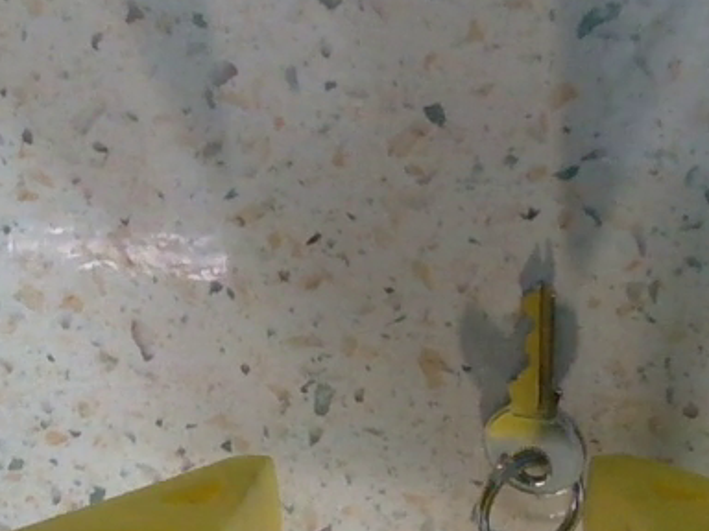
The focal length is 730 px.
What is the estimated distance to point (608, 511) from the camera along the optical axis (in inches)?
3.22

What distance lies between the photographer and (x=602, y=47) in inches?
3.11

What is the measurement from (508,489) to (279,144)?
0.192 ft

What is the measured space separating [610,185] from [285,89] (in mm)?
41

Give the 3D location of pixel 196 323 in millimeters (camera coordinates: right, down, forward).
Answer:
(-22, 8, 103)

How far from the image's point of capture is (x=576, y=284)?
3.57 inches

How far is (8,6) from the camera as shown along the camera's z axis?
0.294 feet

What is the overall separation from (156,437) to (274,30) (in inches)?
2.47

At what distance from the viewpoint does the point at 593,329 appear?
0.304 ft

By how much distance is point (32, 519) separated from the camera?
0.122m

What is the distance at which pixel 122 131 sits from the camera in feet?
0.307

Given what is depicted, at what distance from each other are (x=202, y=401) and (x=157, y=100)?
0.142 ft

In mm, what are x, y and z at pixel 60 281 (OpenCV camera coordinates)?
(-40, 2, 104)

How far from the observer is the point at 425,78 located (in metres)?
0.084

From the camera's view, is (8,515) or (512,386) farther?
(8,515)

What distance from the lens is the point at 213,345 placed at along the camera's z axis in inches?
4.08

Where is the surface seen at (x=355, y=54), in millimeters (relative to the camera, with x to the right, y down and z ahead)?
(0, -25, 84)

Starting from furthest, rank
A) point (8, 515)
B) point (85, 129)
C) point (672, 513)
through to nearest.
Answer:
point (8, 515) → point (85, 129) → point (672, 513)

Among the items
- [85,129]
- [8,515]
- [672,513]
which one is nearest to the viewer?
[672,513]

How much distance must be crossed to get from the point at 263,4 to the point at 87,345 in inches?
2.16

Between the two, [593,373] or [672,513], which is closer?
[672,513]

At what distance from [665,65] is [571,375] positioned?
0.042m
